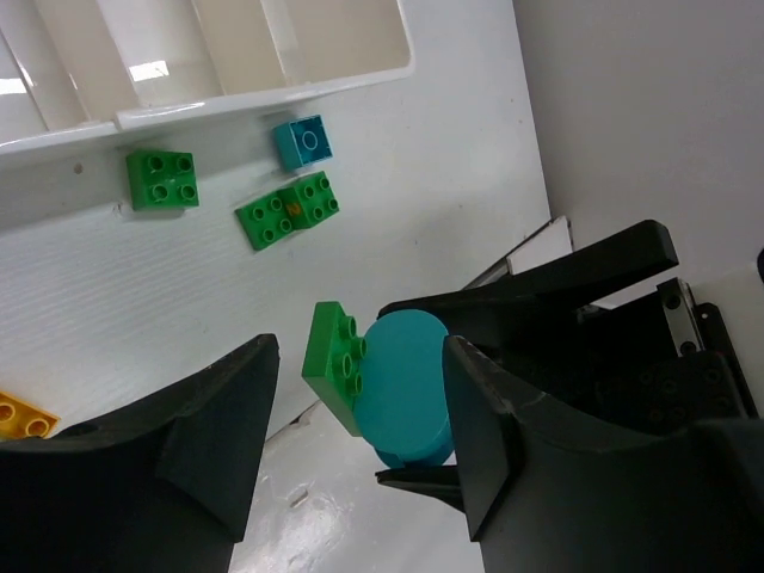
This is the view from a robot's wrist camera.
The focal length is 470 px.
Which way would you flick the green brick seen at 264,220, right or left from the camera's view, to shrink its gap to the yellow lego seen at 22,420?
left

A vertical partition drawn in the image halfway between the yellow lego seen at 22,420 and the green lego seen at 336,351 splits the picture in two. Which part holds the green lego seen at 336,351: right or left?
right

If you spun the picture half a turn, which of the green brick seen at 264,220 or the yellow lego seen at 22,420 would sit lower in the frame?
the green brick

